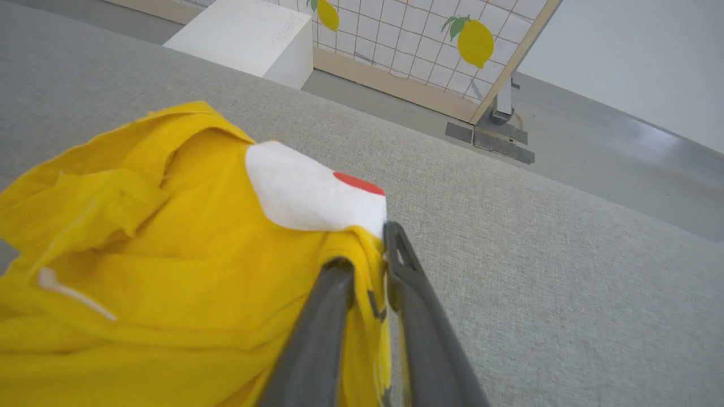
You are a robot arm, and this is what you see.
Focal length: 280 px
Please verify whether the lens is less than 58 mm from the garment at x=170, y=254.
nope
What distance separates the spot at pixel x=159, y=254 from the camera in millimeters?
around 124 mm
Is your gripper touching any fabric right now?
Yes, my gripper's fingers are on a piece of fabric.
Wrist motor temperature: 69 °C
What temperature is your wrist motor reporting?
My wrist motor is reporting 69 °C.
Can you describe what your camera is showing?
My gripper is at the edge of a crumpled yellow cloth with a white and red patch, on a grey surface, with a white box and a white grid panel decorated with lemons behind it.
